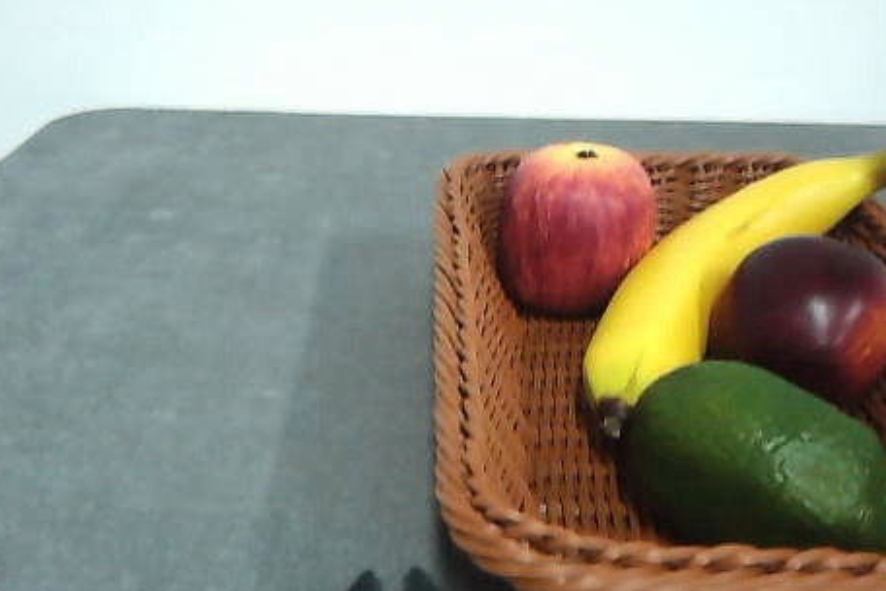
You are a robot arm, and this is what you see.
1. 12 centimeters wide hole, the red apple at 574,226 pass or not
yep
2. Distance between the dull dark-green avocado at 762,459 and the dark reddish-purple fruit at 811,315 please
(in cm)
8.6
3. Which lies at the greater depth: the wicker basket at 480,463 or the red apple at 574,226?
red apple
4. distance camera the banana at 710,267
(in cm)
36.0
